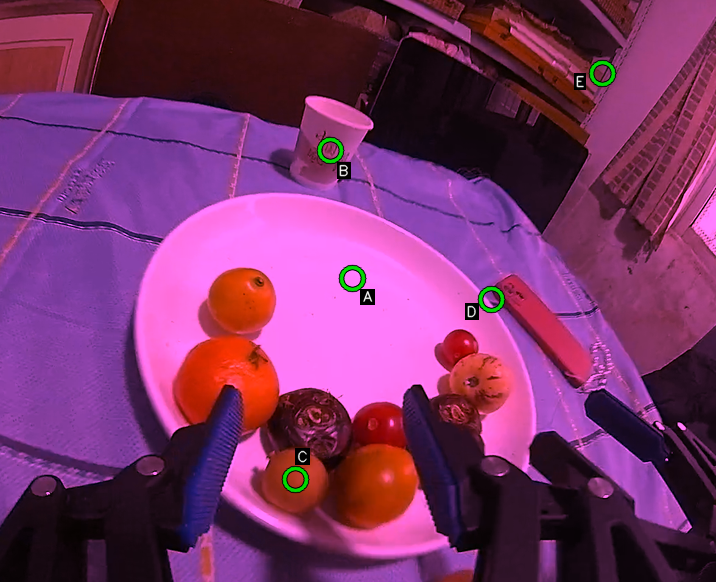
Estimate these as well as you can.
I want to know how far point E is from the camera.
~1.202 m

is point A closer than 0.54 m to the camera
yes

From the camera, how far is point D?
~0.379 m

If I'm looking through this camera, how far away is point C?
~0.127 m

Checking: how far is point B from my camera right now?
~0.347 m

